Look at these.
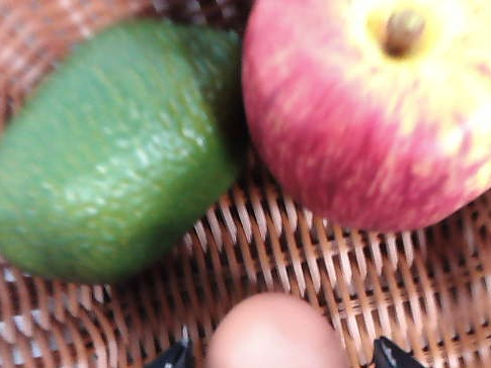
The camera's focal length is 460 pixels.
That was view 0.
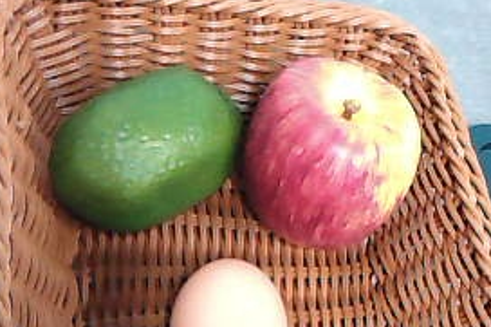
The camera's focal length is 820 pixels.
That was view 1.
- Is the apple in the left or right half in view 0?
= right
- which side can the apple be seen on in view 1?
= right
